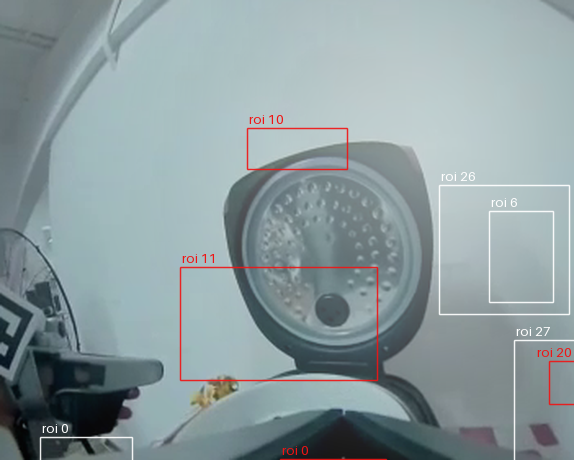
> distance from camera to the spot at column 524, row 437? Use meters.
0.187
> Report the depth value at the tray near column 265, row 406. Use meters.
0.271
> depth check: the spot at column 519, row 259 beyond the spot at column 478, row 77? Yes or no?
no
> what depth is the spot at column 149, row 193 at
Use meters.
0.711
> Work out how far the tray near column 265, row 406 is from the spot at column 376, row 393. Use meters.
0.150
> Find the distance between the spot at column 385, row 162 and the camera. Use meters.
0.244
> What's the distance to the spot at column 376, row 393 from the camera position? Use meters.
0.213
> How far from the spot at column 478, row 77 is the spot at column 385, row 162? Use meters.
0.283
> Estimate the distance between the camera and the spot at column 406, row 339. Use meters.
0.238
